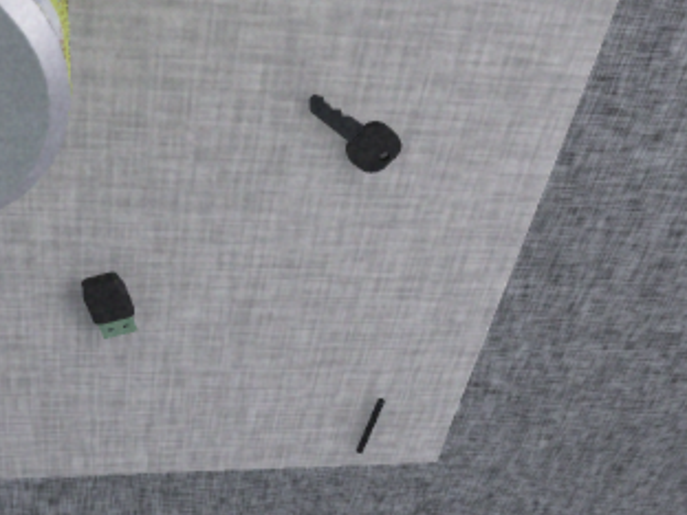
lens-to-spot at pixel (188, 82) distance = 334 millimetres
depth at the key at (360, 137) = 359 millimetres
camera-to-plug at (108, 304) distance = 376 millimetres
camera range to the spot at pixel (36, 210) = 351 millimetres
real distance the key at (360, 137) to the plug at (108, 304) = 115 millimetres
estimated depth of the spot at pixel (157, 368) = 413 millimetres
